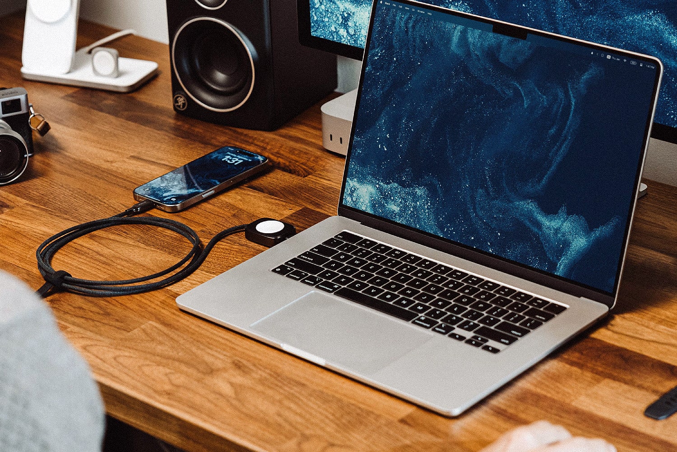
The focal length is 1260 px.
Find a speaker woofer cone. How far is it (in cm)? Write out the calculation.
Pixel: (214, 63)
Edge pixels: (189, 20), (238, 107)
Span in pixels = sqrt((238 - 189)^2 + (107 - 20)^2) = 100 px
Real span ≈ 11.2 cm
Depth = focal length * real span / span in pixels = 1260 * 11.2 / 100 = 141.1 cm
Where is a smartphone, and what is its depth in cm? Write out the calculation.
Pixel: (201, 178)
Edge pixels: (136, 200), (264, 157)
Span in pixels = sqrt((264 - 136)^2 + (200 - 157)^2) = 135 px
Real span ≈ 13.7 cm
Depth = focal length * real span / span in pixels = 1260 * 13.7 / 135 = 127.9 cm
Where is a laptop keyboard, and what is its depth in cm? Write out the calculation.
Pixel: (420, 290)
Edge pixels: (278, 266), (540, 324)
Span in pixels = sqrt((540 - 278)^2 + (324 - 266)^2) = 268 px
Real span ≈ 23.0 cm
Depth = focal length * real span / span in pixels = 1260 * 23.0 / 268 = 108.1 cm
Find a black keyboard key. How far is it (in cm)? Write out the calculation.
Pixel: (377, 304)
Edge pixels: (337, 290), (415, 317)
Span in pixels = sqrt((415 - 337)^2 + (317 - 290)^2) = 83 px
Real span ≈ 7.0 cm
Depth = focal length * real span / span in pixels = 1260 * 7.0 / 83 = 106.3 cm
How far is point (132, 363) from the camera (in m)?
1.021
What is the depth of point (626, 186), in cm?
104.5
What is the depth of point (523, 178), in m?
1.097
